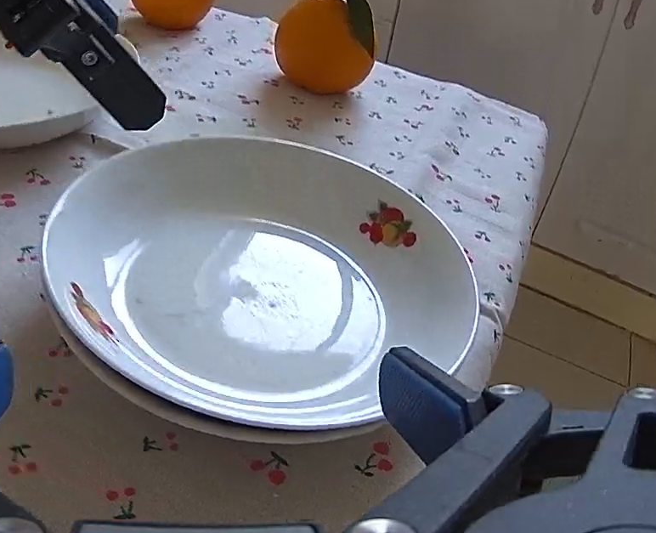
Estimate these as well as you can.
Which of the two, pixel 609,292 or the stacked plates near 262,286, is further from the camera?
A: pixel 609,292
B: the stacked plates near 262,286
A
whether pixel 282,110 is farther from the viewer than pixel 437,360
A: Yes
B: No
A
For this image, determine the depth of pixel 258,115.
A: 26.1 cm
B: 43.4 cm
B
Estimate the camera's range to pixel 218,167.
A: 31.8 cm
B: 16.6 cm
A
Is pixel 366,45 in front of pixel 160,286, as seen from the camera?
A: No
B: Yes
A
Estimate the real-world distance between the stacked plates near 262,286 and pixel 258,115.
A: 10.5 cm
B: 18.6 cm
B
